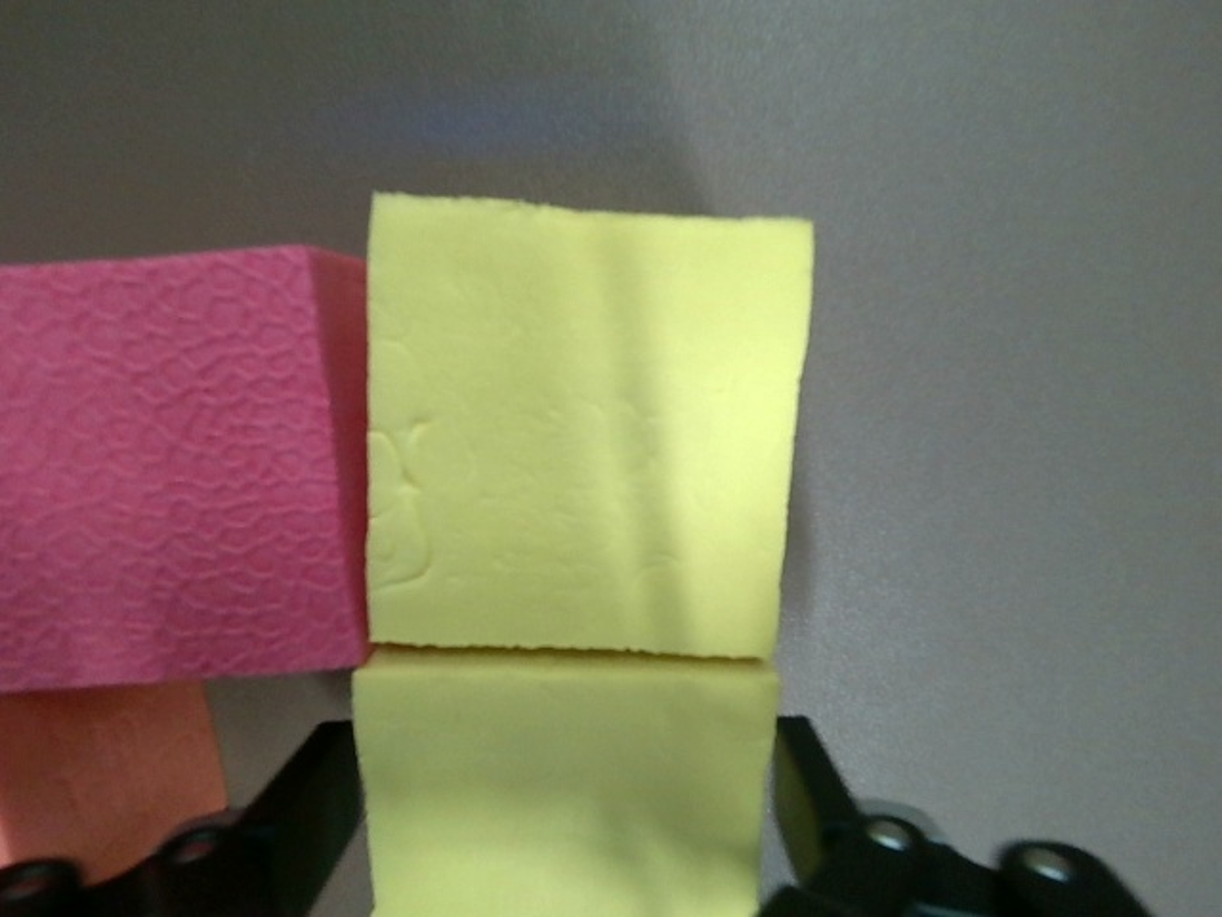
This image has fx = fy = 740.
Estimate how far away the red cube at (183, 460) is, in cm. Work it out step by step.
True size ≈ 6.2 cm
Endpoints: (183, 256), (183, 677)
Size in pixels = 677 − 256 = 421 px
Distance from the camera = focal length × true size ÷ size in pixels = 740 × 6.2 ÷ 421 = 10.9 cm
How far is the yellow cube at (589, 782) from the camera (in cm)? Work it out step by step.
True size ≈ 6.2 cm
Endpoints: (363, 782), (766, 782)
Size in pixels = 766 − 363 = 403 px
Distance from the camera = focal length × true size ÷ size in pixels = 740 × 6.2 ÷ 403 = 11.4 cm
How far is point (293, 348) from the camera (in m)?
0.10
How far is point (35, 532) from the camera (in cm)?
10.7
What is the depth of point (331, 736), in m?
0.14
